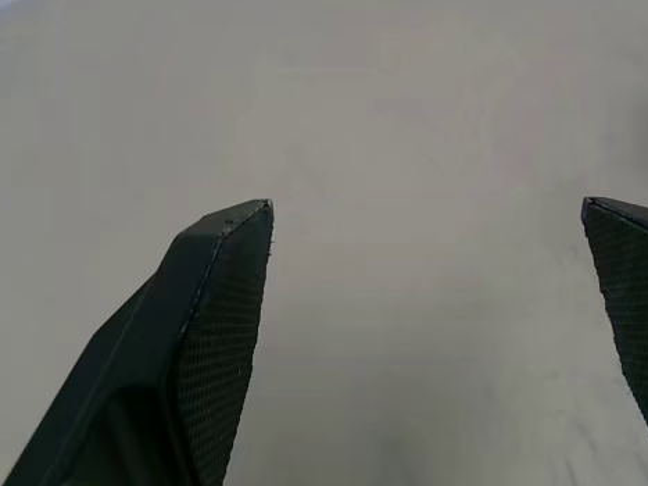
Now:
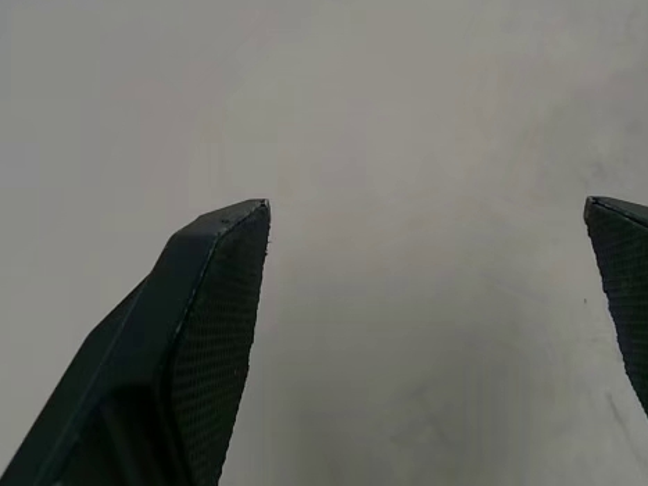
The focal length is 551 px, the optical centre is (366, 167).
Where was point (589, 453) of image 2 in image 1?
out of view
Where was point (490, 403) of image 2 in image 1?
[448, 465]
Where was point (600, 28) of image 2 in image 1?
[578, 119]
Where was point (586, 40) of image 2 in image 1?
[564, 129]
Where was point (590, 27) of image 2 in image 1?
[569, 117]
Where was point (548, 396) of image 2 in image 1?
[503, 464]
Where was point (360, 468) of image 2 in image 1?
out of view
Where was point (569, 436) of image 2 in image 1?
out of view
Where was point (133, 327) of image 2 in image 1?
on the gripper
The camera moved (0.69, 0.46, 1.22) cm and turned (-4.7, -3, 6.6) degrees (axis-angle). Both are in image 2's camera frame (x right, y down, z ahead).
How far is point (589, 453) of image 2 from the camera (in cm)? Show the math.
Match in image 1: out of view, so can't triangulate
Depth by eye ≈ 12.8 cm
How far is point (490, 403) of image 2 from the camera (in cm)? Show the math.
Match in image 1: (448, 465)
Lens distortion: small
Without the rotation = (448, 465) rotated by (4.7, 3, -6.6) degrees = (504, 399)
Disparity in x = 504 − 490 = 14 px
Pixels from centre = 504 − 366 = 138 px
Depth = (focal length × move right − pixels from centre × move ahead) / disparity = (551 × 0.69 − 138 × 1.22) / 14 = (380.19 − 168.36) / 14 = 211.83 / 14 = 15.1 cm
